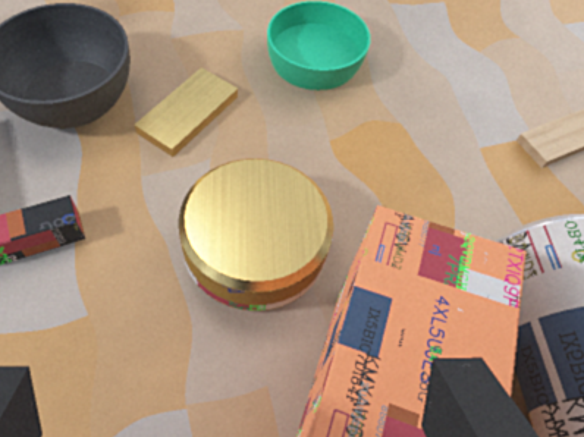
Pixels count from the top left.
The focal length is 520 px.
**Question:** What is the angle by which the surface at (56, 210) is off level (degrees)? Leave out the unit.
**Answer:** 0

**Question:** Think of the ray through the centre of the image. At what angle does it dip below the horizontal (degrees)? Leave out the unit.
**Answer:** 58

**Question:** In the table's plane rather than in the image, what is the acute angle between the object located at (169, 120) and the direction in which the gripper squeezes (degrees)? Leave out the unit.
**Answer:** 51

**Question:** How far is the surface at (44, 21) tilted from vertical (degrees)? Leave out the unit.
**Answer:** 7

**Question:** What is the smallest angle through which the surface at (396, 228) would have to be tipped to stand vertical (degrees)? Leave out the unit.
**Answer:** 90

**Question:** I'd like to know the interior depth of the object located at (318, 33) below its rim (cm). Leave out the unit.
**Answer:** 1.8

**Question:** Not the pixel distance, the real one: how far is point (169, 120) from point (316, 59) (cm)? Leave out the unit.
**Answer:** 12.3

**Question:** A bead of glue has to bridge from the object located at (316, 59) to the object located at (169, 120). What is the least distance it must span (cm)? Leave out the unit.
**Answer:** 3.5

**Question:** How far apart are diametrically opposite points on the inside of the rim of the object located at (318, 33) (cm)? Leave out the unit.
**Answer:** 7.1

